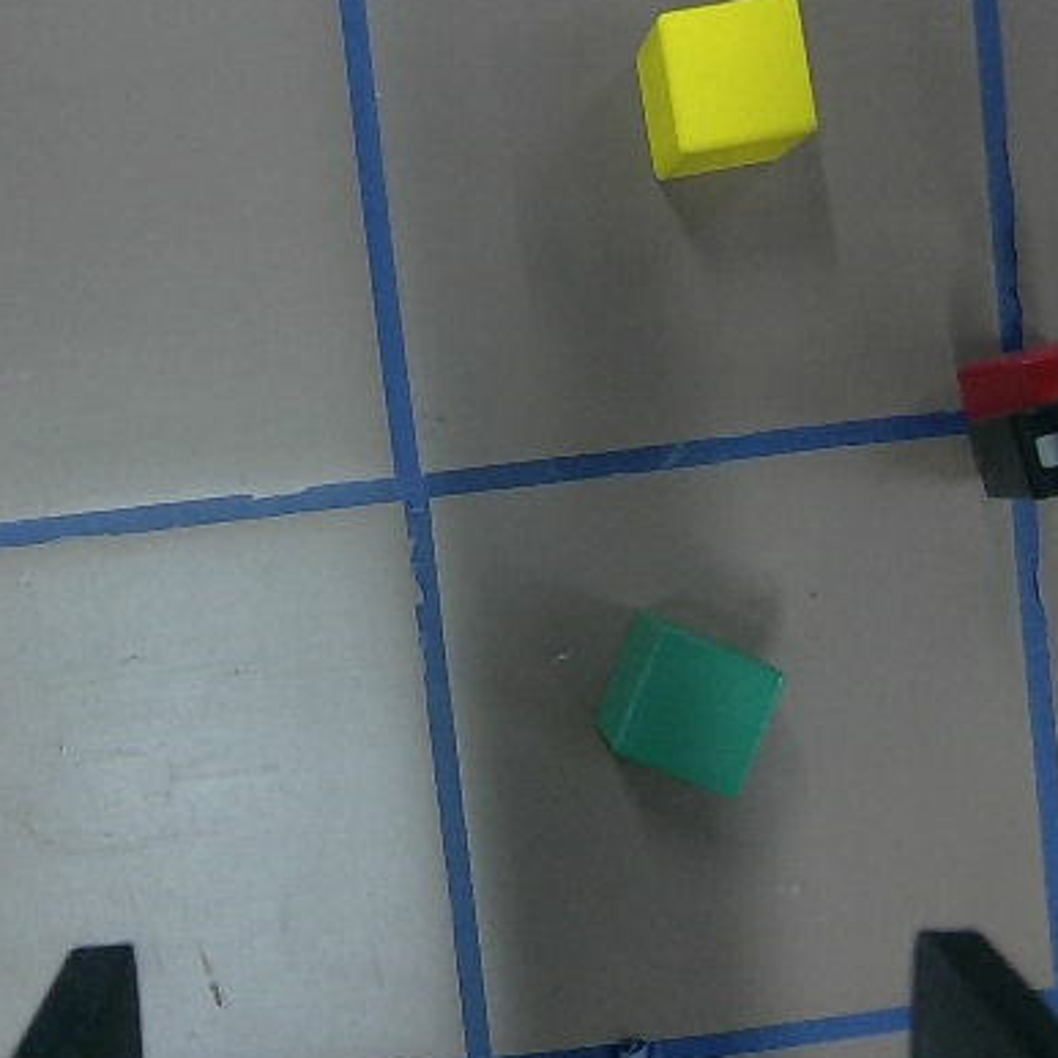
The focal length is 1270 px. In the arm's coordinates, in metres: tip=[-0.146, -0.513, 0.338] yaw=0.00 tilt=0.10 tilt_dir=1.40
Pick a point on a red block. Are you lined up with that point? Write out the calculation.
Red block: pixel (1026, 381)
Spot straight below the gripper: (442, 646)
Gap right in the image ≈ 0.205 m
Gap up in the image ≈ 0.095 m
Image right, in the arm's axes = (cos(yaw), sin(yaw)) = (cos(0.00), sin(0.00)) = (1.000, 0.000)
Image up, in the arm's axes = (-sin(yaw), cos(yaw)) = (0.000, 1.000)
Move = gap right · image right + gap up · image up = 0.205 · (1.000, 0.000) + 0.095 · (0.000, 1.000) = (0.205, 0.095) m
Target = tip + move = (-0.146, -0.513) + (0.205, 0.095) = (0.059, -0.418) m
Distance to move = √(0.205² + 0.095²) = 0.226 m
Lined up (within 0.02 m)? 0.226 ≥ 0.02, so no
